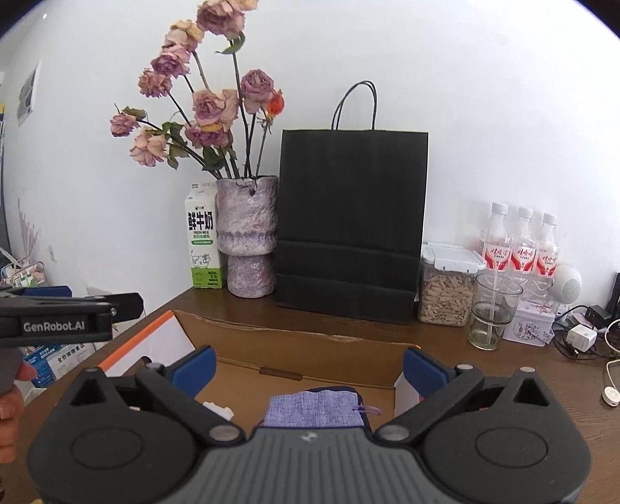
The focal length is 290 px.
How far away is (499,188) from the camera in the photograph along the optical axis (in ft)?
1.481

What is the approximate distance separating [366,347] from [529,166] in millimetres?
482

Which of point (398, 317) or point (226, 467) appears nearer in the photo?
point (226, 467)

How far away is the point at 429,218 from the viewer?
0.520 metres

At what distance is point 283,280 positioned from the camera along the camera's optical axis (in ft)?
1.747

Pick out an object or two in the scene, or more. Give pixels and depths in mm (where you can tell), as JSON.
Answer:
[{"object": "purple cloth pouch", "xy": [316, 409], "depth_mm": 255}, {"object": "glass", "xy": [492, 314]}]

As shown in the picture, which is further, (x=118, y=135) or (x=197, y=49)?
(x=197, y=49)

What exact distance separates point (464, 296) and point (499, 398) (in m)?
0.437

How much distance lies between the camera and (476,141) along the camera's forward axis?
0.436 m

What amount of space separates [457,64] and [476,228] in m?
0.335

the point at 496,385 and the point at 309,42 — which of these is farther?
the point at 309,42

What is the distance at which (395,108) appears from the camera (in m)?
0.463

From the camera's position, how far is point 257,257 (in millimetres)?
552

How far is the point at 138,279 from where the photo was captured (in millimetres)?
835

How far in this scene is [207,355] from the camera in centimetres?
11.7

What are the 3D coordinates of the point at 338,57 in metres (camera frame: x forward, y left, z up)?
(0.451, -0.056, 0.447)

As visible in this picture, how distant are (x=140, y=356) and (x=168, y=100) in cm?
65.8

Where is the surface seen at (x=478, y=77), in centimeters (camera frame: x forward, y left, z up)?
(38.3, -32.6, 39.2)
